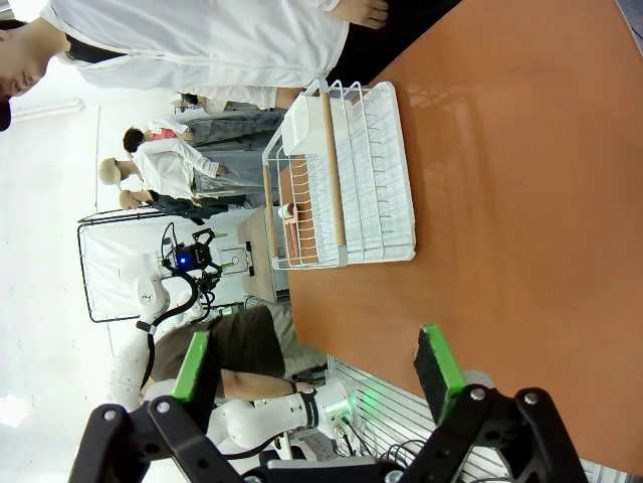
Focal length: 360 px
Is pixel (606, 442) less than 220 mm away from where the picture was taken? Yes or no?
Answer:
no
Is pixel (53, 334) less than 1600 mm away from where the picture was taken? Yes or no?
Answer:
no
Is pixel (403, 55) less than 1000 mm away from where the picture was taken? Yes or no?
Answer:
yes
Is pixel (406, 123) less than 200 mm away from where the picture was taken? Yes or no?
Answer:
no
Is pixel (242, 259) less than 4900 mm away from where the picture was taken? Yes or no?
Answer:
yes
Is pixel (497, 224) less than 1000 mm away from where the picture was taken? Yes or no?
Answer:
yes
